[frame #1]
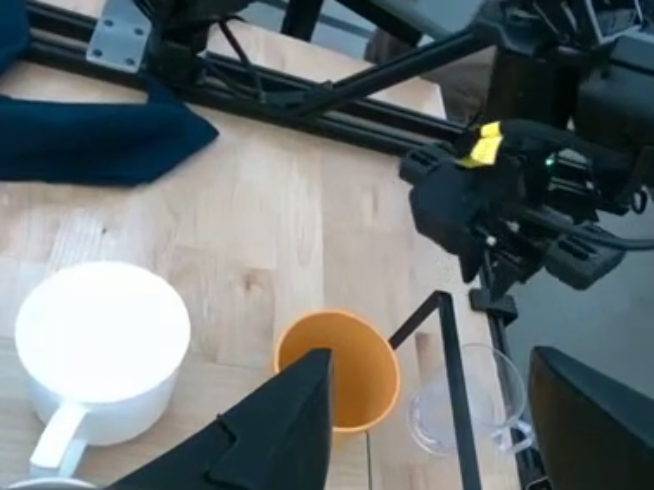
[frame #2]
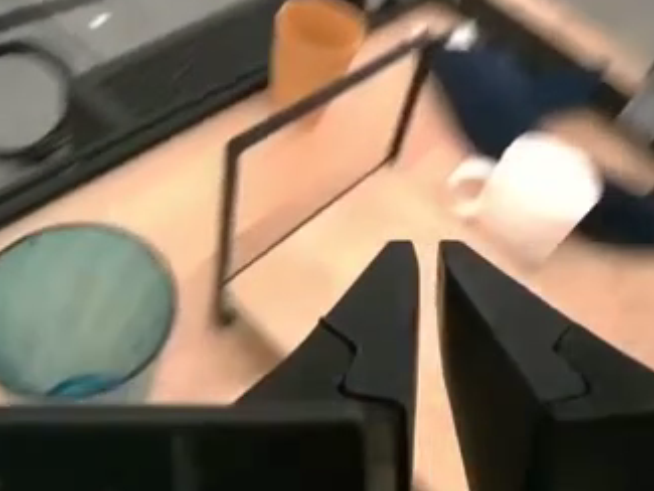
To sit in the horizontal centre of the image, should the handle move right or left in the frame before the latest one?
Right.

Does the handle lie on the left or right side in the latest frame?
Right.

